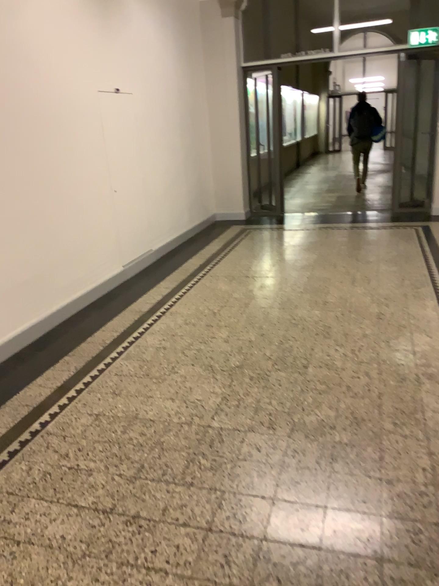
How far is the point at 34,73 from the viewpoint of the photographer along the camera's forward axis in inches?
137

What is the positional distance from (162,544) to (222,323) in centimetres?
197

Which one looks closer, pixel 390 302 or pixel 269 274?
pixel 390 302

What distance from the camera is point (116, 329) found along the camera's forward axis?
11.7ft

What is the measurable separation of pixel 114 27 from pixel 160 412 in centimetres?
385

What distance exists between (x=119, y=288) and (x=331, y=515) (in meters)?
3.11

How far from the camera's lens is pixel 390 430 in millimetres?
2215

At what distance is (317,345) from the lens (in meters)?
3.11

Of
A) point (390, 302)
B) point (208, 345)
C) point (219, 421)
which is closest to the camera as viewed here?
point (219, 421)

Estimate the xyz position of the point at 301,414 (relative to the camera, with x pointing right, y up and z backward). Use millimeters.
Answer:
(412, -631, -2395)

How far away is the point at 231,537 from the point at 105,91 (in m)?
3.99

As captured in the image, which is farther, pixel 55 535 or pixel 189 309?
pixel 189 309

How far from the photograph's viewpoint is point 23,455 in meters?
2.22

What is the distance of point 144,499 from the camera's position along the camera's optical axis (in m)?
1.92

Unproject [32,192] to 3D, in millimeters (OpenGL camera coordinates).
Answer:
(-1358, 686, -3527)

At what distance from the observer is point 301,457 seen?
208cm

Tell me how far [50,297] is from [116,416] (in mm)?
1631

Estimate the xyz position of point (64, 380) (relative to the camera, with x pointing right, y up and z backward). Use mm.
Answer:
(-923, -558, -2895)

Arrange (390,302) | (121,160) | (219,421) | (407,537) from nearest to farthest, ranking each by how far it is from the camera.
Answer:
(407,537) → (219,421) → (390,302) → (121,160)

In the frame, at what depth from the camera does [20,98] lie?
11.0 feet

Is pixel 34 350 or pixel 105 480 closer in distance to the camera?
pixel 105 480

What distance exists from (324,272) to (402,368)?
1838 millimetres

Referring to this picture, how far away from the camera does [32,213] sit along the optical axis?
3.54m
